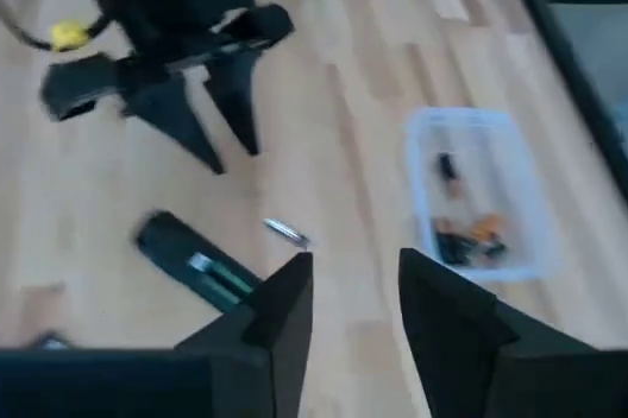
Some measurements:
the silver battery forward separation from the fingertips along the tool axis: 24.0 centimeters
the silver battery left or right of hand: left
